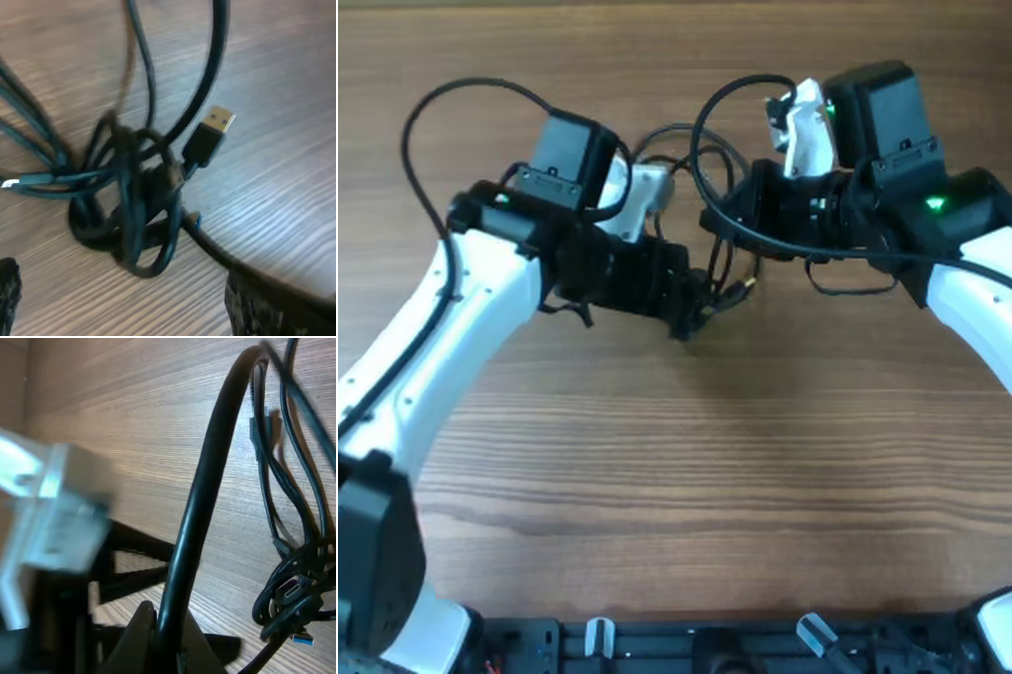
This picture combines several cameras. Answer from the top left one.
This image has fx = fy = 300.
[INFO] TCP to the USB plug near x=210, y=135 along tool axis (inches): 3
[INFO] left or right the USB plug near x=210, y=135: right
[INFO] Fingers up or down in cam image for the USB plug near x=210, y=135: up
